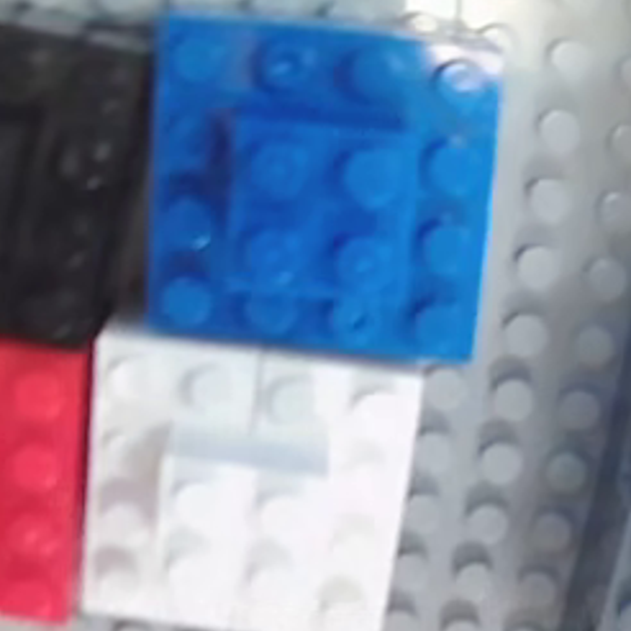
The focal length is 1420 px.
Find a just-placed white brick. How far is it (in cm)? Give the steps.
Pixel: (255, 498)
Edge pixels: (90, 471), (400, 513)
Span in pixels = sqrt((400 - 90)^2 + (513 - 471)^2) = 313 px
Actual span: about 3.2 cm
Depth = focal length * actual span / span in pixels = 1420 * 3.2 / 313 = 14.5 cm
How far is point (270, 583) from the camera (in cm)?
13.9
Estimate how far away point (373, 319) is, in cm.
13.2
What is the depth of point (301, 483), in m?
0.13
